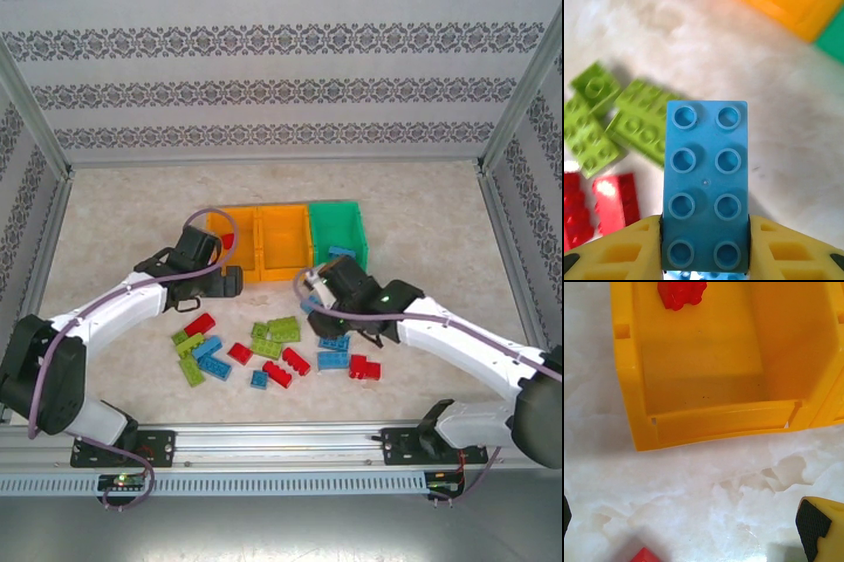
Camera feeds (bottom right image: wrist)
- how much distance between gripper fingers and the red brick at (683, 290)
(Unit: mm) Leave out the unit.
= 150
